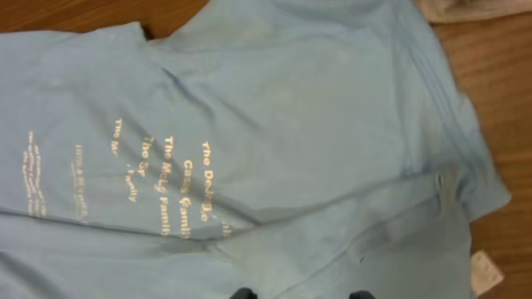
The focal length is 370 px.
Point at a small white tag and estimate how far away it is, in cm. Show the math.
Location: (485, 274)
Endpoints: (470, 259), (491, 287)
Apparent span = √((491 − 470)² + (287 − 259)²) = 35 px
True span ≈ 2.5 cm
Depth = focal length × true span ÷ apparent span = 370 × 2.5 ÷ 35 = 26.4 cm
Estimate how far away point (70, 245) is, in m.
0.374
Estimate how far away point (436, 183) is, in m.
0.274
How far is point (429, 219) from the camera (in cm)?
27.7
